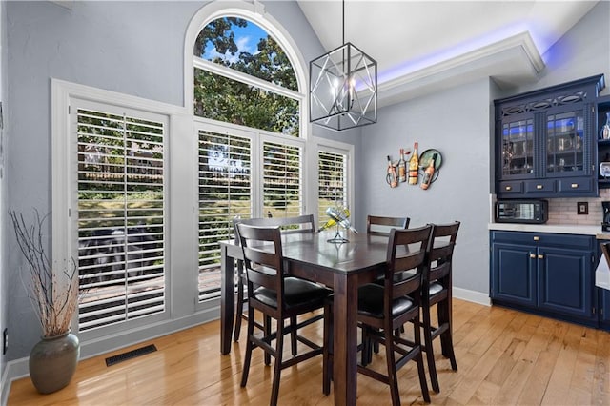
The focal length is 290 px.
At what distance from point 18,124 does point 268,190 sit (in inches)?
86.2

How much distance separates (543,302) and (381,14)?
3786 mm

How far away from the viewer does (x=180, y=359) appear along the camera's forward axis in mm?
2287

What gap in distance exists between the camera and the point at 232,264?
2.39 metres

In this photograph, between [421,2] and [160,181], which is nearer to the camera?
[160,181]

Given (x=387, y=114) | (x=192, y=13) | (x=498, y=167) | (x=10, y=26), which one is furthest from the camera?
(x=387, y=114)

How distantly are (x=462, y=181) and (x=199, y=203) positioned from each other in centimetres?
319

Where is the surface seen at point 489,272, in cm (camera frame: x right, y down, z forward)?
(222, 83, 348)

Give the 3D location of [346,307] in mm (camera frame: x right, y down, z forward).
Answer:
(210, 528, 1463)

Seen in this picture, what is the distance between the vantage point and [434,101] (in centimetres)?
396

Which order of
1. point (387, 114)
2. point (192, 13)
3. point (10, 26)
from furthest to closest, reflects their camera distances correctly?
point (387, 114) > point (192, 13) > point (10, 26)

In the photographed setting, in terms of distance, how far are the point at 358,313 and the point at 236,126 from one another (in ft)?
7.81

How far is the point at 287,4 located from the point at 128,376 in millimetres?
4336

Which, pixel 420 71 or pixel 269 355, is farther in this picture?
pixel 420 71

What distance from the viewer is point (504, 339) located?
260 centimetres

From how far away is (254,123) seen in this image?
3436 mm

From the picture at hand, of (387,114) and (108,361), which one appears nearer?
(108,361)

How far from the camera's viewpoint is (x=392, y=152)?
442cm

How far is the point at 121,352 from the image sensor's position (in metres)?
2.39

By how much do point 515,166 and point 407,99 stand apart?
5.44ft

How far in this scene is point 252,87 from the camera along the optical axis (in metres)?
3.48

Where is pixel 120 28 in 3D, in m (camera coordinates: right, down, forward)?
(-1.56, -1.48, 2.45)

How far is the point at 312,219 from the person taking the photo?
3096 millimetres
